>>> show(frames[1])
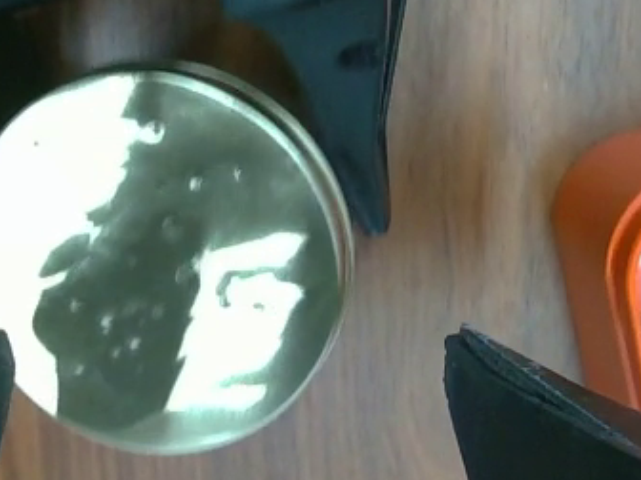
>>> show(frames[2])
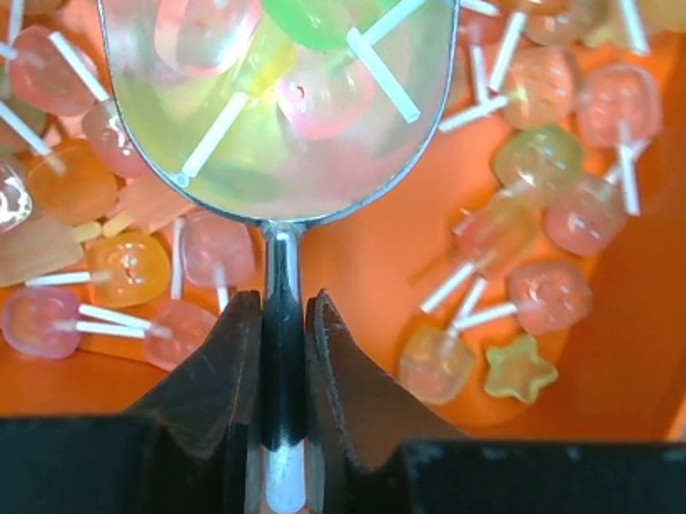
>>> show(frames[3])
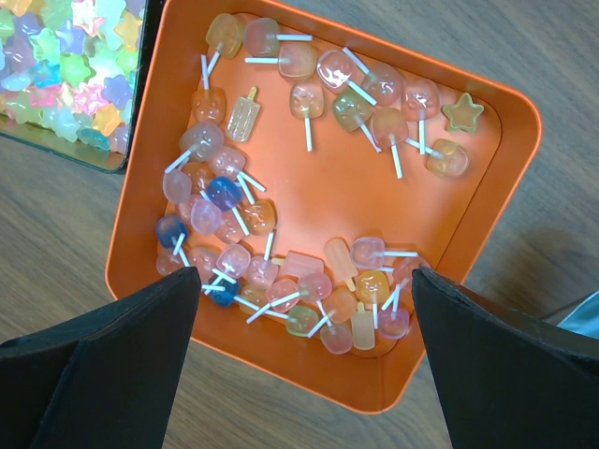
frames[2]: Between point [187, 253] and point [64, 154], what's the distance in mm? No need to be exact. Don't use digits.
Forty-two millimetres

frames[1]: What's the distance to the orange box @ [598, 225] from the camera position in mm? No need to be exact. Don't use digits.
One hundred seventy-eight millimetres

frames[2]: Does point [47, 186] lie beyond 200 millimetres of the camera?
No

